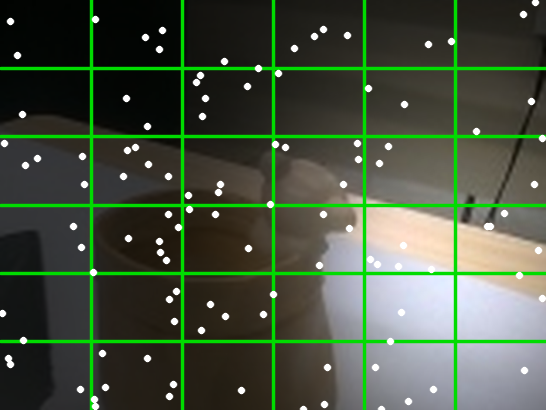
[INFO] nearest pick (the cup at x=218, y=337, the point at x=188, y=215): the cup at x=218, y=337
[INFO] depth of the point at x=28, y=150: 0.528 m
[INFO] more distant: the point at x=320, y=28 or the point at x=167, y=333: the point at x=320, y=28
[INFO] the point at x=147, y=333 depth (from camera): 0.225 m
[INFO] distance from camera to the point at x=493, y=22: 1.380 m
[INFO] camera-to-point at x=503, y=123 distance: 1.441 m
